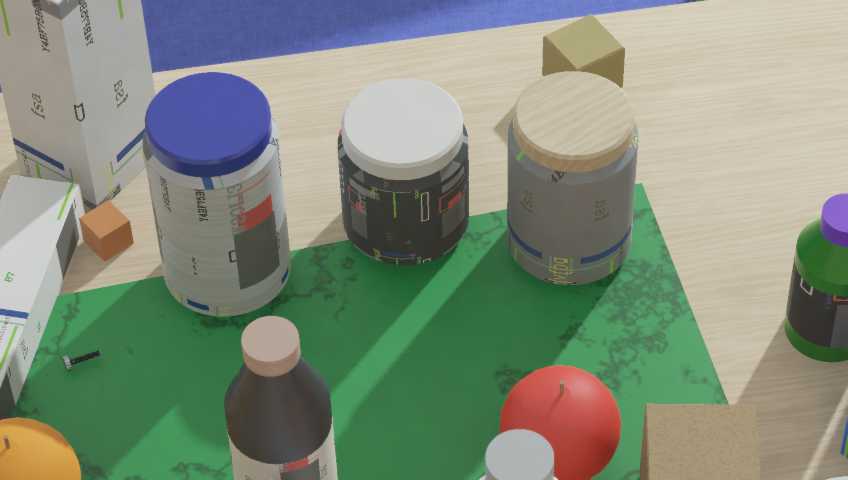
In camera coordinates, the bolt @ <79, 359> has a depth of 1.47 m.
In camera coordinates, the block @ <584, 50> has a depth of 1.59 m.
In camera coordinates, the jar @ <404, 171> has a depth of 1.45 m.
